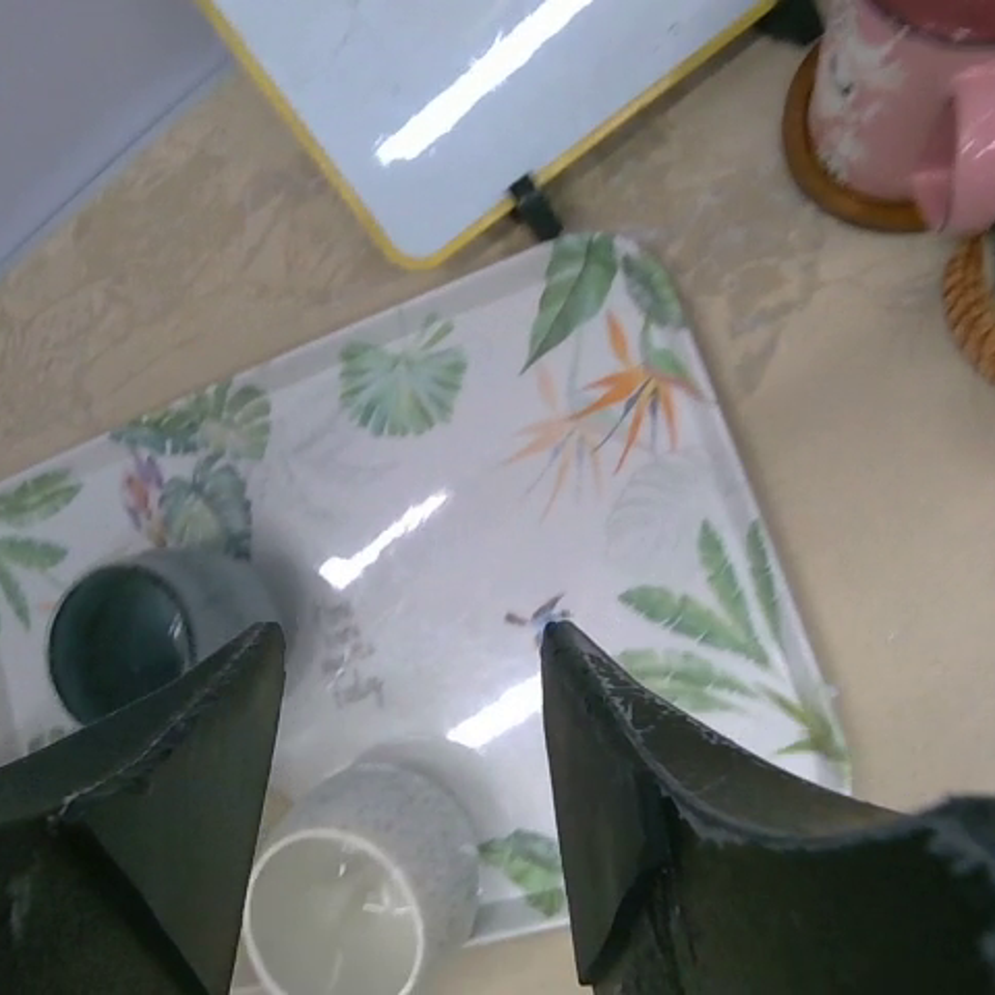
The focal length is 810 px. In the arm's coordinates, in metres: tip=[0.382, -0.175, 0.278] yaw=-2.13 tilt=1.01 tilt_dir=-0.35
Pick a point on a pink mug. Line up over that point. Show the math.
Pink mug: pixel (931, 88)
Spot straight below the gripper: (595, 630)
Gap right in the picture ~ 0.133 m
Gap up in the picture ~ 0.185 m
Picture right, in the arm's axes = (cos(yaw), sin(yaw)) = (cos(-2.13), sin(-2.13)) = (-0.531, -0.848)
Picture up, in the arm's axes = (-sin(yaw), cos(yaw)) = (0.848, -0.531)
Move = gap right * picture right + gap up * picture up = 0.133 * (-0.531, -0.848) + 0.185 * (0.848, -0.531) = (0.086, -0.211) m
Goal = tip + move = (0.382, -0.175) + (0.086, -0.211) = (0.468, -0.386) m
Length of the move = sqrt(0.086**2 + (-0.211)**2) = 0.228 m
Lined up already (within 0.02 m)? 0.228 >= 0.02, so no
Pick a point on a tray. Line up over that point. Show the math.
Tray: pixel (498, 457)
Spot straight below the gripper: (595, 630)
Gap right in the picture ~ -0.046 m
Gap up in the picture ~ 0.086 m
Picture right, in the arm's axes = (cos(yaw), sin(yaw)) = (cos(-2.13), sin(-2.13)) = (-0.531, -0.848)
Picture up, in the arm's axes = (-sin(yaw), cos(yaw)) = (0.848, -0.531)
Move = gap right * picture right + gap up * picture up = -0.046 * (-0.531, -0.848) + 0.086 * (0.848, -0.531) = (0.097, -0.007) m
Goal = tip + move = (0.382, -0.175) + (0.097, -0.007) = (0.479, -0.182) m
Length of the move = sqrt(0.097**2 + (-0.007)**2) = 0.097 m
Lined up already (within 0.02 m)? 0.097 >= 0.02, so no
